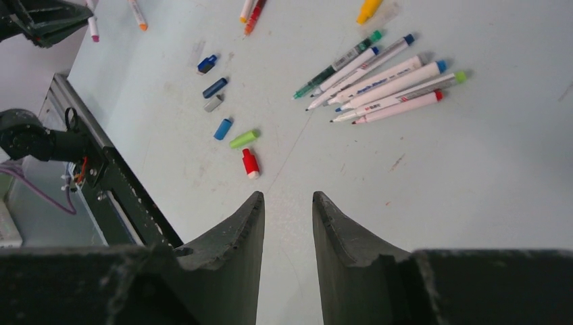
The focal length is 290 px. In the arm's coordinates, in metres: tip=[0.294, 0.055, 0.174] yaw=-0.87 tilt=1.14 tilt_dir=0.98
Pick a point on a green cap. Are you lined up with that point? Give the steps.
Green cap: at (249, 135)
Going straight down, the gripper lands at: (377, 206)
Gap right in the image ≈ -0.153 m
Gap up in the image ≈ 0.093 m
Image right, in the arm's axes = (cos(yaw), sin(yaw)) = (cos(-0.87), sin(-0.87)) = (0.645, -0.764)
Image up, in the arm's axes = (-sin(yaw), cos(yaw)) = (0.764, 0.645)
Move = gap right * image right + gap up * image up = -0.153 * (0.645, -0.764) + 0.093 * (0.764, 0.645) = (-0.028, 0.177) m
Goal = tip + move = (0.294, 0.055) + (-0.028, 0.177) = (0.266, 0.232) m
Distance to move = sqrt((-0.028)^2 + 0.177^2) = 0.179 m
Lined up (within 0.02 m)? 0.179 >= 0.02, so no
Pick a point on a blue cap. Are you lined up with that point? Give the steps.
Blue cap: at (226, 123)
Going straight down, the gripper lands at: (377, 206)
Gap right in the image ≈ -0.197 m
Gap up in the image ≈ 0.117 m
Image right, in the arm's axes = (cos(yaw), sin(yaw)) = (cos(-0.87), sin(-0.87)) = (0.645, -0.764)
Image up, in the arm's axes = (-sin(yaw), cos(yaw)) = (0.764, 0.645)
Move = gap right * image right + gap up * image up = -0.197 * (0.645, -0.764) + 0.117 * (0.764, 0.645) = (-0.038, 0.226) m
Goal = tip + move = (0.294, 0.055) + (-0.038, 0.226) = (0.256, 0.281) m
Distance to move = sqrt((-0.038)^2 + 0.226^2) = 0.229 m
Lined up (within 0.02 m)? 0.229 >= 0.02, so no
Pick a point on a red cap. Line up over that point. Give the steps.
Red cap: at (249, 160)
Going straight down, the gripper lands at: (377, 206)
Gap right in the image ≈ -0.153 m
Gap up in the image ≈ 0.060 m
Image right, in the arm's axes = (cos(yaw), sin(yaw)) = (cos(-0.87), sin(-0.87)) = (0.645, -0.764)
Image up, in the arm's axes = (-sin(yaw), cos(yaw)) = (0.764, 0.645)
Move = gap right * image right + gap up * image up = -0.153 * (0.645, -0.764) + 0.060 * (0.764, 0.645) = (-0.053, 0.156) m
Goal = tip + move = (0.294, 0.055) + (-0.053, 0.156) = (0.241, 0.211) m
Distance to move = sqrt((-0.053)^2 + 0.156^2) = 0.165 m
Lined up before moving (within 0.02 m)? 0.165 >= 0.02, so no
